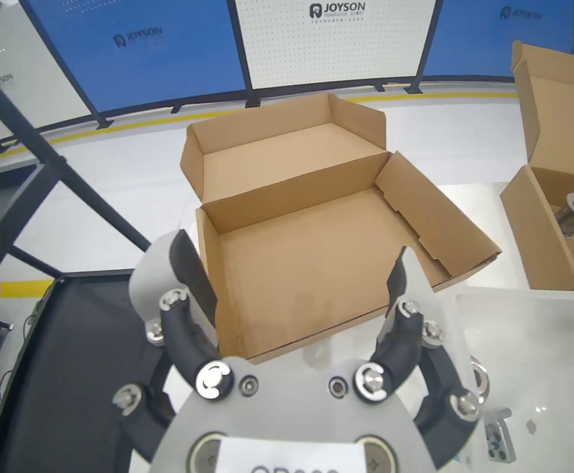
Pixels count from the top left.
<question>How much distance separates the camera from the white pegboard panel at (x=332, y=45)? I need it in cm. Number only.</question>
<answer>143</answer>
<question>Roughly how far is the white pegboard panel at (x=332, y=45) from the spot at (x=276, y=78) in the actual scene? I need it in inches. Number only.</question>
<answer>17</answer>
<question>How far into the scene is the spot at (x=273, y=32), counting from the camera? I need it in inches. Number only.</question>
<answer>54</answer>
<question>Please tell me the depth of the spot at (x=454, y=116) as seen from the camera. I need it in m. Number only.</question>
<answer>1.46</answer>
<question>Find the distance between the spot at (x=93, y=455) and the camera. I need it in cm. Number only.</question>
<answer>32</answer>
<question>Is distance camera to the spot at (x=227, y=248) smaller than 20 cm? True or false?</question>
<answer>False</answer>
